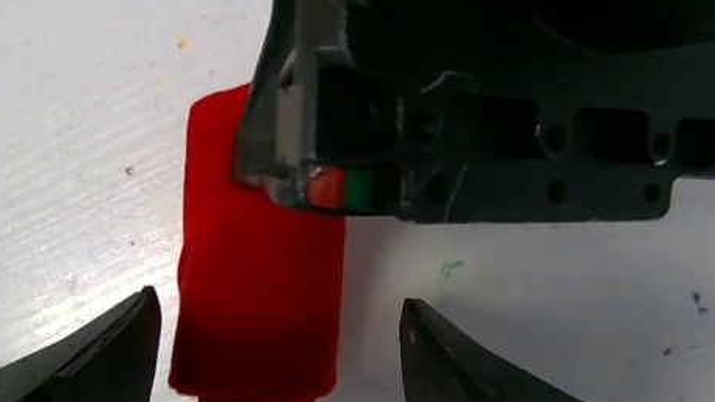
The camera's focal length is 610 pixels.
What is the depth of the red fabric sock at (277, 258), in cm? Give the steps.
True span ≈ 3.9 cm
Edge pixels: (181, 251), (342, 263)
Span in pixels = √((342 - 181)² + (263 - 251)²) = 161 px
Depth = focal length × true span / span in pixels = 610 × 3.9 / 161 = 14.8 cm
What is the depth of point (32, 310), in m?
0.195
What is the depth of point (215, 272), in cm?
14.6
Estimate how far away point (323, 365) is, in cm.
14.7
